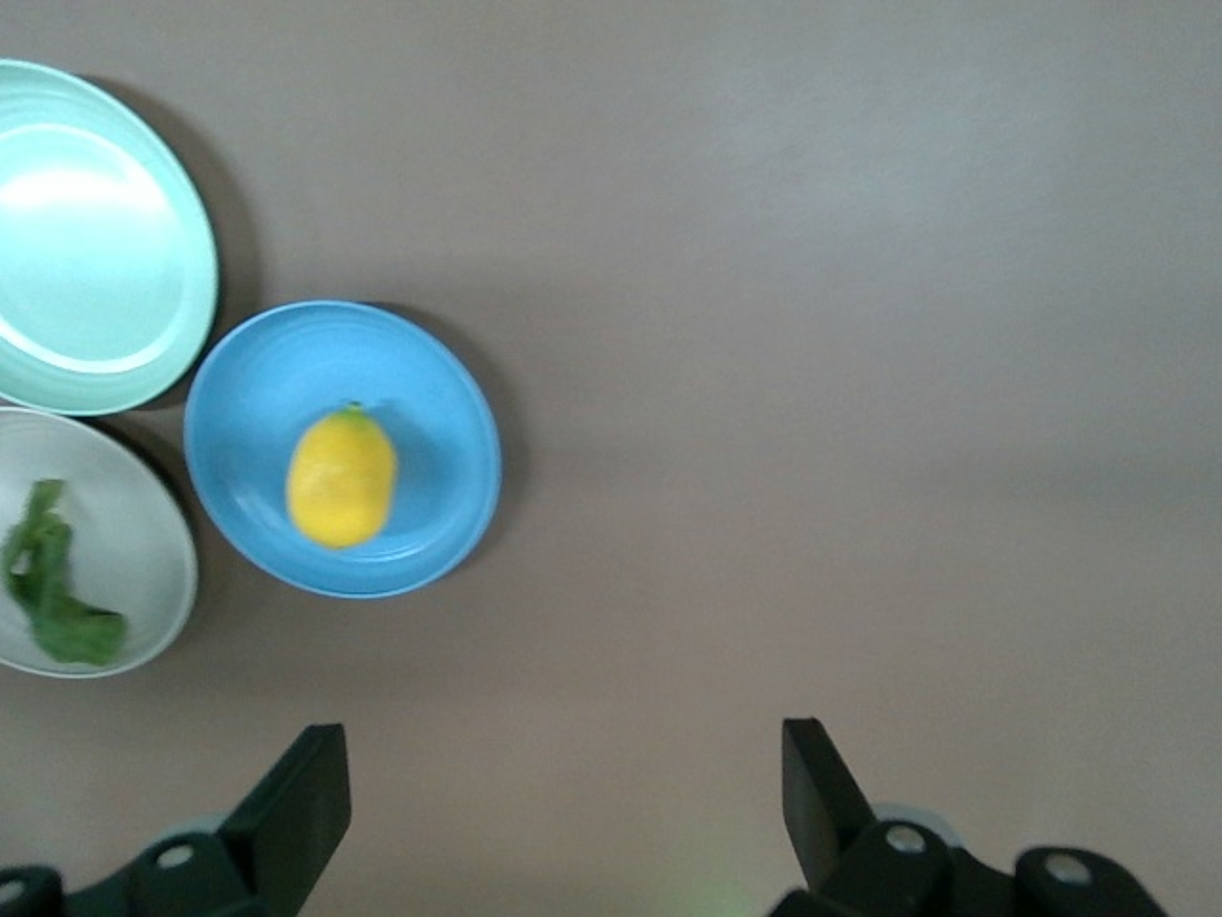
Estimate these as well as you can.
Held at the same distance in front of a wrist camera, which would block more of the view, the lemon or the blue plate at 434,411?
the blue plate
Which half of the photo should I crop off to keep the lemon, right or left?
right
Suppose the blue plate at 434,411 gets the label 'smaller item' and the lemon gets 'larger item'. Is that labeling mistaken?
yes
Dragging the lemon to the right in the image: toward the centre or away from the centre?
toward the centre
